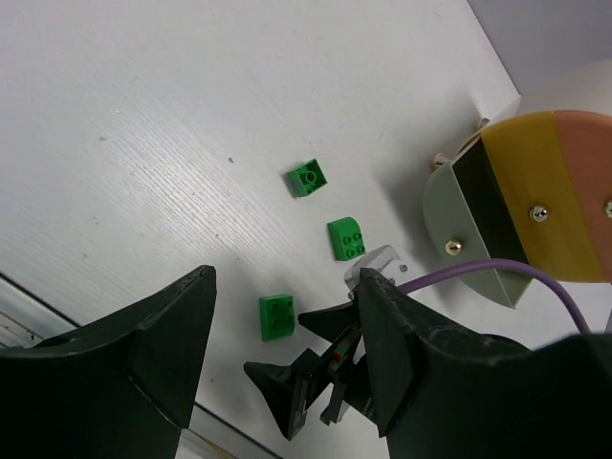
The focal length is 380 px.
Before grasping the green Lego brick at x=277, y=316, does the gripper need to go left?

Yes

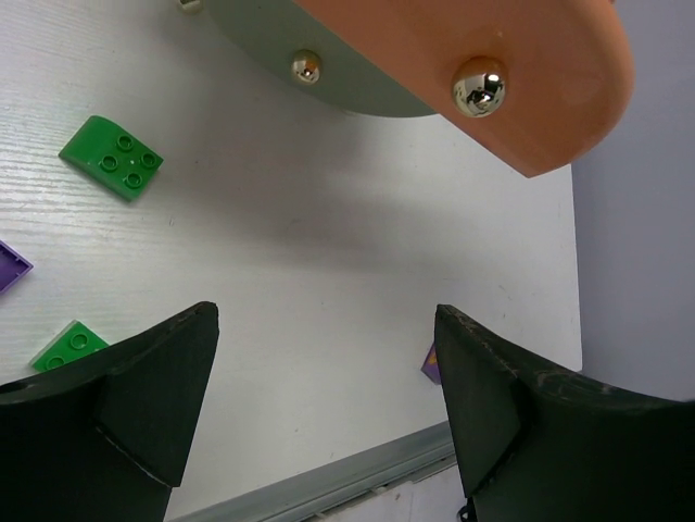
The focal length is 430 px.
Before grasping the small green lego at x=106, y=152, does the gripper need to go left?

Yes

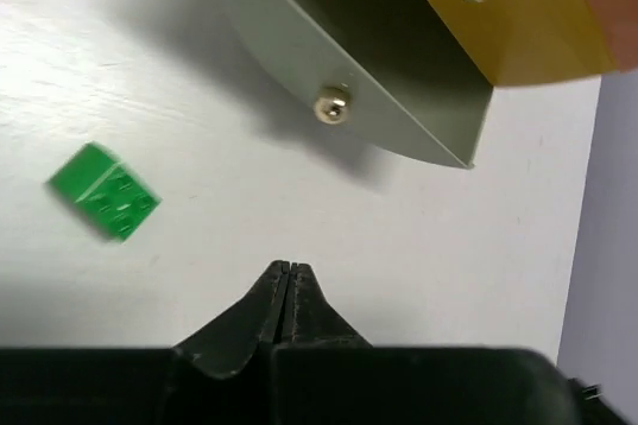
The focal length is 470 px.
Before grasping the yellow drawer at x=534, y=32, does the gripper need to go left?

No

